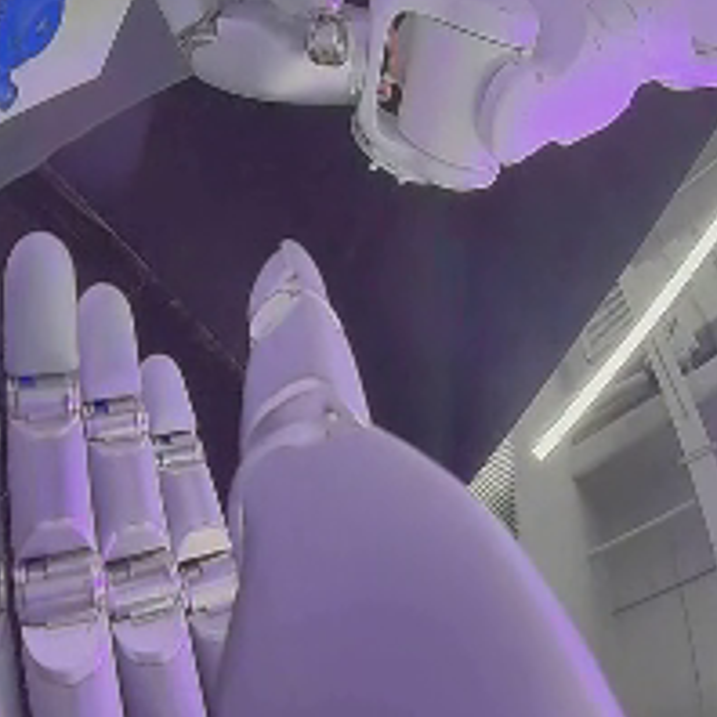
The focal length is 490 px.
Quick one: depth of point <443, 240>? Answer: About 126.8 cm
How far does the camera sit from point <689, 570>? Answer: About 230.4 cm
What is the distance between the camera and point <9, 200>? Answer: About 71.4 cm
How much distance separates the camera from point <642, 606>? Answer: About 237.3 cm
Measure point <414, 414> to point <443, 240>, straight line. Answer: About 39.2 cm
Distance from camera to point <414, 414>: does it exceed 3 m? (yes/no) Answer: No
